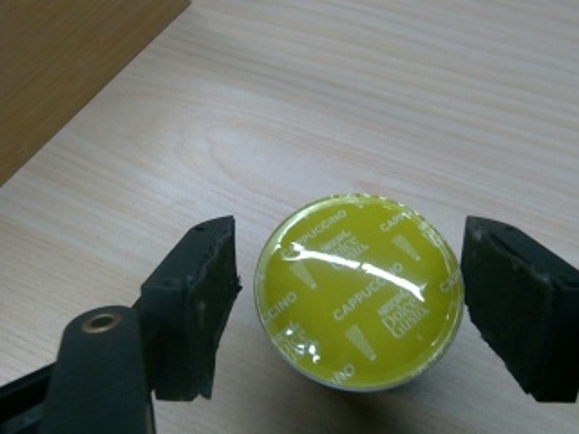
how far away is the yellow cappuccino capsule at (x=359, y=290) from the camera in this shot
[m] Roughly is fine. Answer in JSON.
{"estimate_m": 0.08}
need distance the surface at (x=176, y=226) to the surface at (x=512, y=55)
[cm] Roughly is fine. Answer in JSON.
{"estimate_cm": 19}
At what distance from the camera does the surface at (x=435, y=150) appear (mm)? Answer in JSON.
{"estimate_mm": 167}
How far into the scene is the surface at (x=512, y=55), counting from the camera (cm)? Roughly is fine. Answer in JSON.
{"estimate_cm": 20}
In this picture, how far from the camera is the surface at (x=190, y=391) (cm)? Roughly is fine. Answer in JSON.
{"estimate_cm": 7}
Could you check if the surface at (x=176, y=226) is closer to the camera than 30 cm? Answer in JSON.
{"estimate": true}
